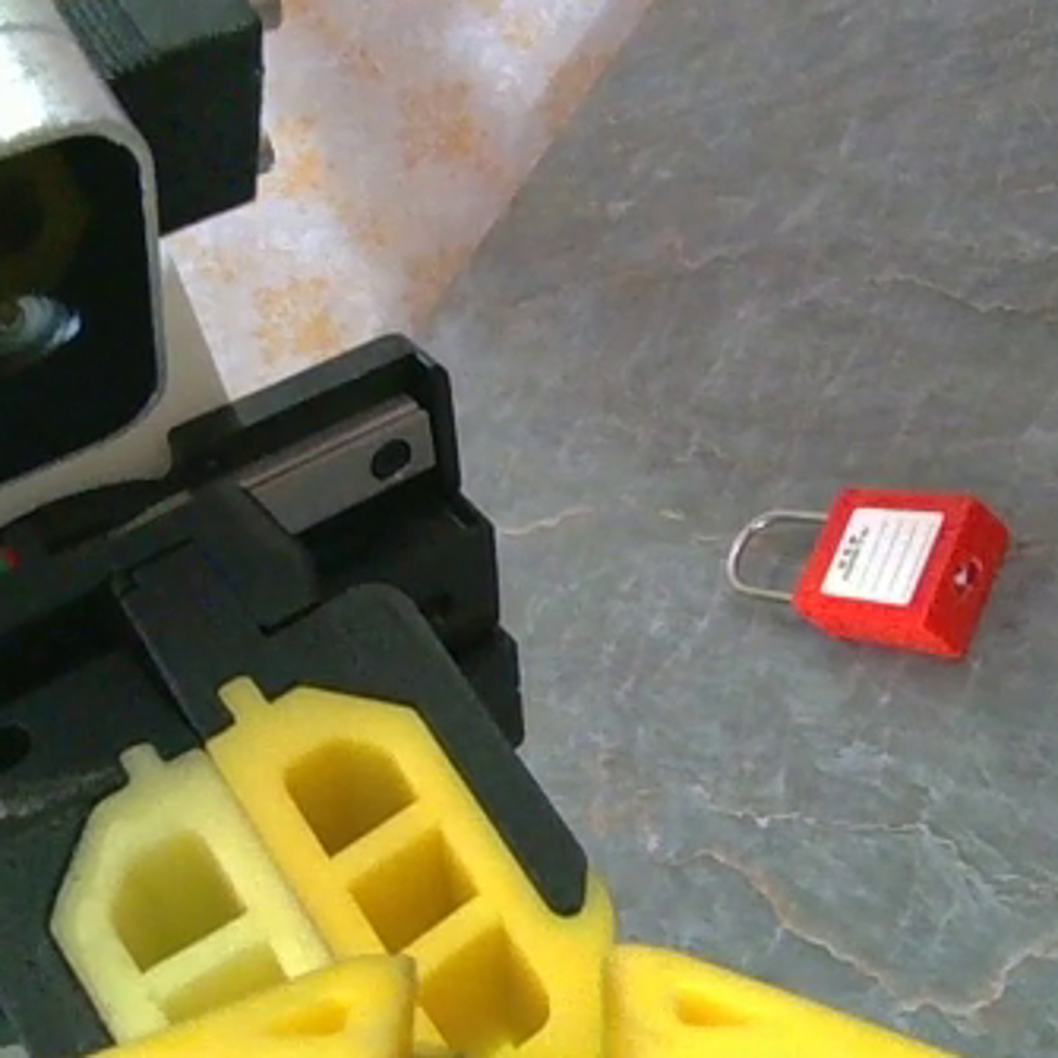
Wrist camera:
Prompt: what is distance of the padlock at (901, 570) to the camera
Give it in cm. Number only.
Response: 31.9

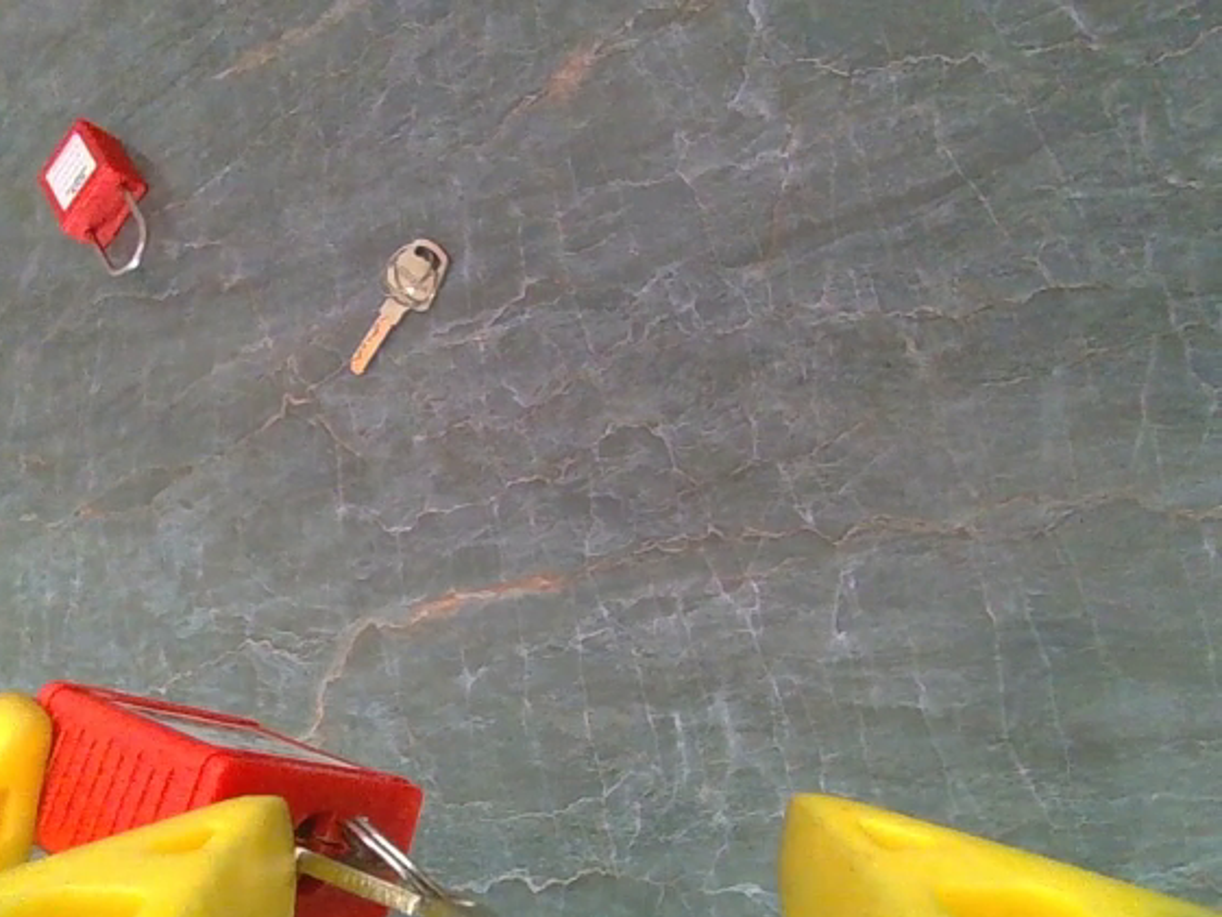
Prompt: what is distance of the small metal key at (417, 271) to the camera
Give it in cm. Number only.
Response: 29.4

